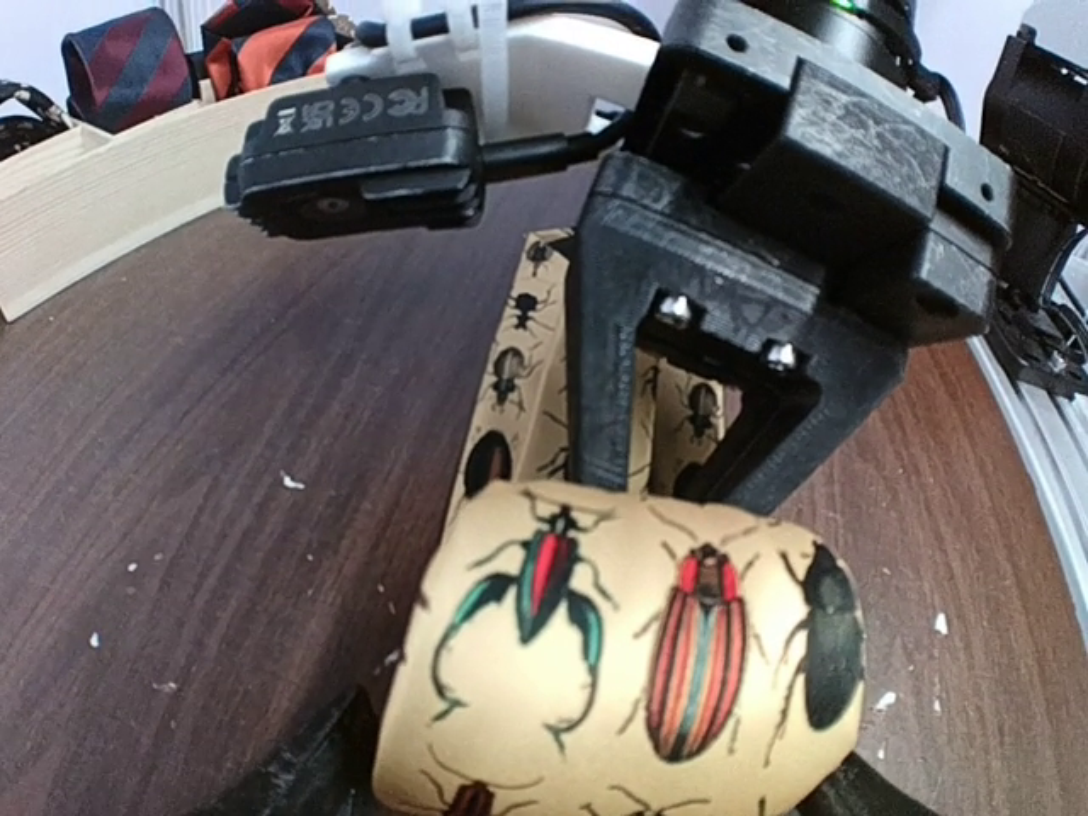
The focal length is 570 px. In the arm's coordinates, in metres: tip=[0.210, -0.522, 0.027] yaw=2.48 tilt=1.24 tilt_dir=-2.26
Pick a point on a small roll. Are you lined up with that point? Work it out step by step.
Small roll: pixel (621, 655)
Going straight down, the gripper lands at: (556, 741)
Error right in the image ≈ 0.001 m
Error up in the image ≈ -0.005 m, after correcting for the viewing angle (in raw pixels, the point is above the landing spot)
Image right, in the arm's axes = (cos(yaw), sin(yaw)) = (cos(2.48), sin(2.48)) = (-0.789, 0.614)
Image up, in the arm's axes = (-sin(yaw), cos(yaw)) = (-0.614, -0.789)
Move = error right · image right + error up · image up = 0.001 · (-0.789, 0.614) + (-0.005) · (-0.614, -0.789) = (0.002, 0.005) m
Target = tip + move = (0.210, -0.522) + (0.002, 0.005) = (0.212, -0.517) m
Length of the move = √(0.002² + 0.005²) = 0.005 m
Lined up (within 0.02 m)? 0.005 < 0.02, so yes
